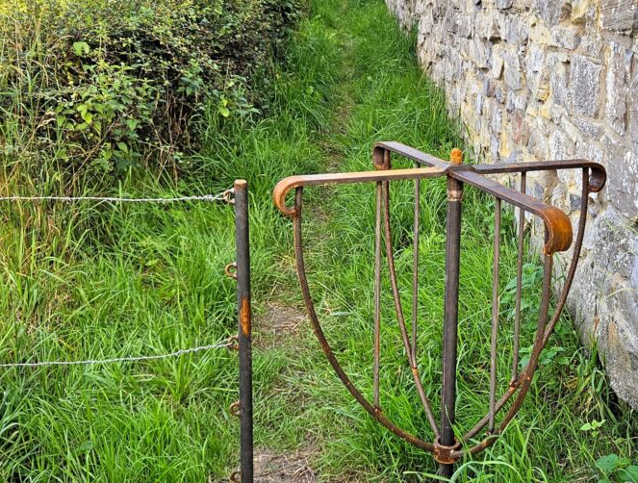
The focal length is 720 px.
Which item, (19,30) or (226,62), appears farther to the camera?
(226,62)

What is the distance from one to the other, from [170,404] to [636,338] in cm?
174

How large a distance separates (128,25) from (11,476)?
287 centimetres

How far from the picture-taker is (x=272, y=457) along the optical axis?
9.03 ft

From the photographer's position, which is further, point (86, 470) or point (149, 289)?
point (149, 289)

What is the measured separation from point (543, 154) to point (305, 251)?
1503 mm

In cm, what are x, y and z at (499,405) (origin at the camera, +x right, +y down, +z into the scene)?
(56, 51, 218)

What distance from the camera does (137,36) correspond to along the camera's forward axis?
14.7 ft

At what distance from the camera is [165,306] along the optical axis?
3.49 metres

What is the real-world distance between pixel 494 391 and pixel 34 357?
1.93 m

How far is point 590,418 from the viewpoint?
250cm

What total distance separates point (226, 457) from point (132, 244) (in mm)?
1666

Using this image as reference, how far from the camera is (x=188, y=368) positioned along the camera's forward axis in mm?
3018

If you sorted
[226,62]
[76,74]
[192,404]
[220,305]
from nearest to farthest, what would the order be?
[192,404], [220,305], [76,74], [226,62]

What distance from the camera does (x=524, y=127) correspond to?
374 cm

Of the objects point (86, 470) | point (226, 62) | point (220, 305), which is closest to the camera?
point (86, 470)

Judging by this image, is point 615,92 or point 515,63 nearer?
point 615,92

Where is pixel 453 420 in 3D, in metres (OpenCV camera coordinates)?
(0.43, 0.57, 2.27)

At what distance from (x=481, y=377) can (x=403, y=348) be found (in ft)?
1.19

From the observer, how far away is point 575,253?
2244 millimetres

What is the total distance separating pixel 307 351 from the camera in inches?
134

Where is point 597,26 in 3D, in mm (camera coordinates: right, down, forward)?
(1032, -797, 2674)

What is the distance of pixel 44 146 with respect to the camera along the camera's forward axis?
3879 mm
